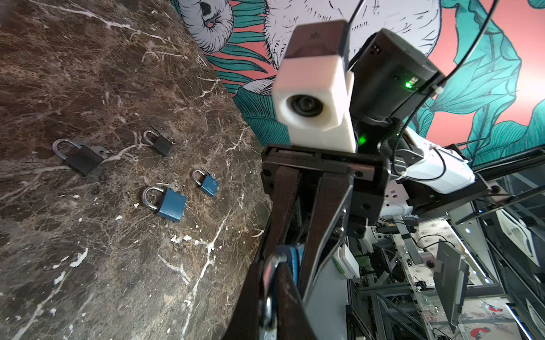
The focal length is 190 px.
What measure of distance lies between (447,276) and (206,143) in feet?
2.707

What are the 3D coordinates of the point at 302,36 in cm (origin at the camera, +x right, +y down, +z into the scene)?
(1.9, -6.3, 10.1)

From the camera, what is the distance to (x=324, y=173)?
140 mm

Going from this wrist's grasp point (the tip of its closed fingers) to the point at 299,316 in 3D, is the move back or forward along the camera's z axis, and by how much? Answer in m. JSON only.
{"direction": "back", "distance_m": 0.032}

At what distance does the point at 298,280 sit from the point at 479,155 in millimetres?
835

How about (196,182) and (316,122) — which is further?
(196,182)

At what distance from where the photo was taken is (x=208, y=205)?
411 mm

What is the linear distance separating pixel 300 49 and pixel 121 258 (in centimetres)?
32.0

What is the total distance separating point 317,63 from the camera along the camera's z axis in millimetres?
92

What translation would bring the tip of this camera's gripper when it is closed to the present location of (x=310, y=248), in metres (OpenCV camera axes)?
(0.028, -0.002, 0.023)

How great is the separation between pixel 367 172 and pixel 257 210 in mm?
423

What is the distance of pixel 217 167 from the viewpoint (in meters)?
0.479

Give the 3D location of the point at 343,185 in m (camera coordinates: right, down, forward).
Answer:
(0.053, 0.014, 0.132)

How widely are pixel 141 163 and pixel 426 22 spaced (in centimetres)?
74.9

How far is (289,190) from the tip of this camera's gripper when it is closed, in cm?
5.9

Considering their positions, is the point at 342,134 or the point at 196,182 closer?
the point at 342,134

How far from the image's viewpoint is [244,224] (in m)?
0.477

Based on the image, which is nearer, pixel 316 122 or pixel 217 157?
pixel 316 122

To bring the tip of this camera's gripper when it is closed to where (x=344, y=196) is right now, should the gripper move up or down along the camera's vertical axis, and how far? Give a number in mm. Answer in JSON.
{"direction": "up", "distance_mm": 30}

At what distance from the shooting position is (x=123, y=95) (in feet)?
1.155

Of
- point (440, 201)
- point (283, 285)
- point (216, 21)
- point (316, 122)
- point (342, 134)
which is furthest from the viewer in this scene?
point (216, 21)

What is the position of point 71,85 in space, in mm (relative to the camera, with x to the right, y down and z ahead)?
(-297, -112, 290)

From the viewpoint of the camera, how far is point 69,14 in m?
0.328

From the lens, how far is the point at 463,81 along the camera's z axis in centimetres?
53.3

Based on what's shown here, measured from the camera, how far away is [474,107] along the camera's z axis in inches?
21.85

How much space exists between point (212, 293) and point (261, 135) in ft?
1.818

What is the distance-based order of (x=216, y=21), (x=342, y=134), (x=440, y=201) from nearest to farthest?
(x=342, y=134) < (x=440, y=201) < (x=216, y=21)
